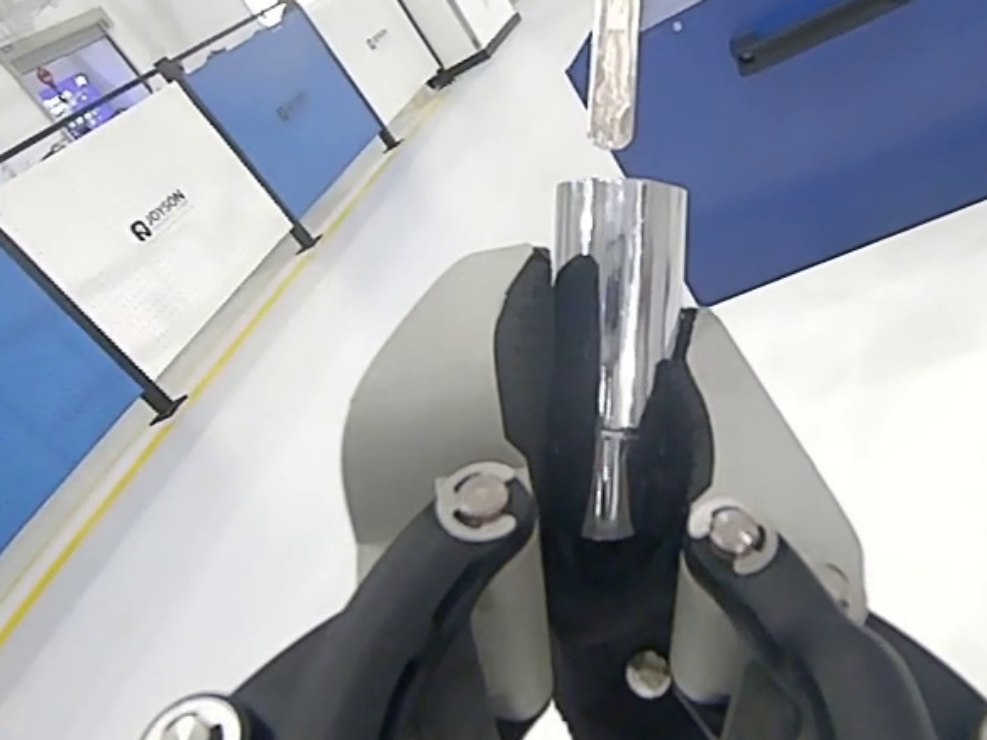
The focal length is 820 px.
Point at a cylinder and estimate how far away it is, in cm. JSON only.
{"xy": [627, 224], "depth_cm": 11.3}
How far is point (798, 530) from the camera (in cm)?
9.2
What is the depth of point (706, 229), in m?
0.73
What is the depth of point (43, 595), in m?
2.52
